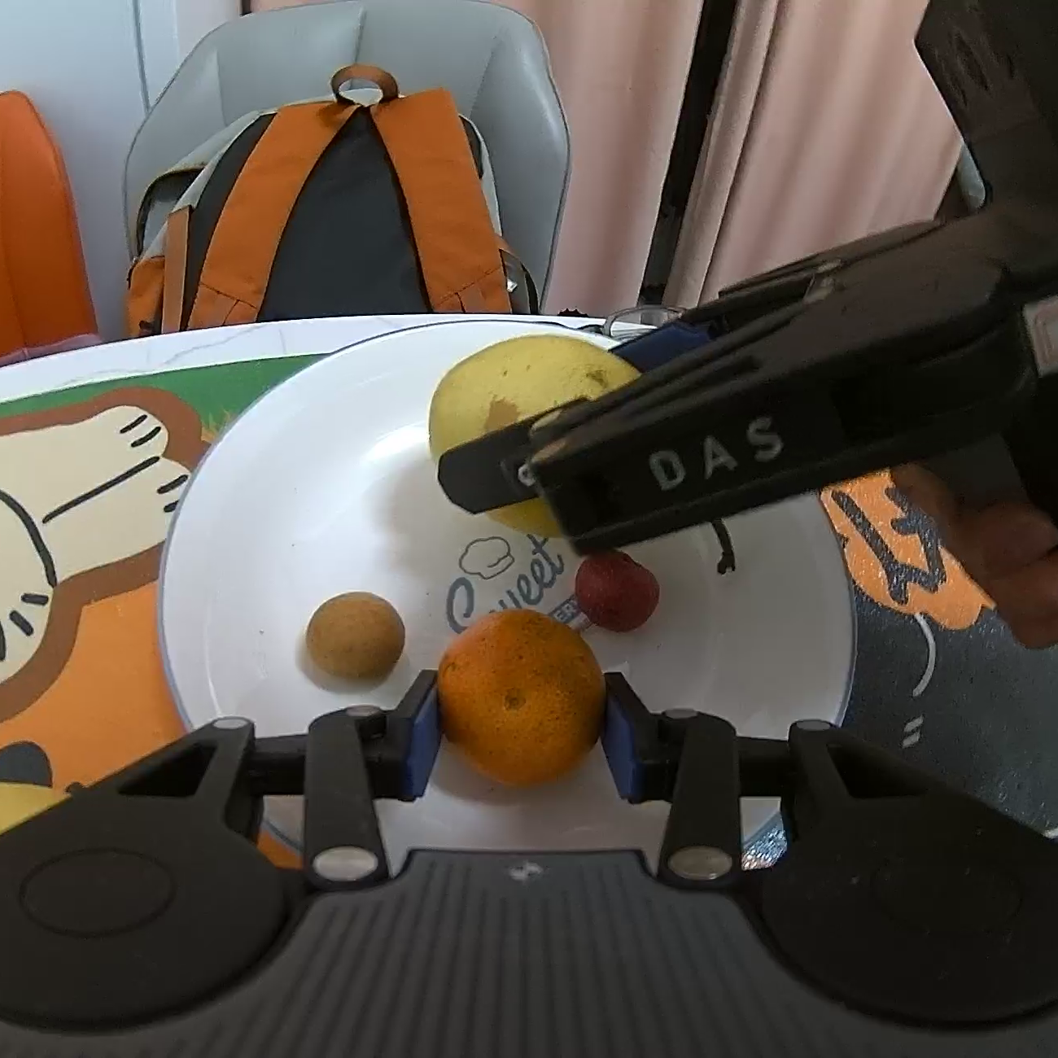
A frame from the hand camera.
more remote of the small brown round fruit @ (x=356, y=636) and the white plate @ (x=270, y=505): white plate
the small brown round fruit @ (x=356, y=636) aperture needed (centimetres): 2.8
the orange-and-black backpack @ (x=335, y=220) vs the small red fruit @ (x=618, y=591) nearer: small red fruit
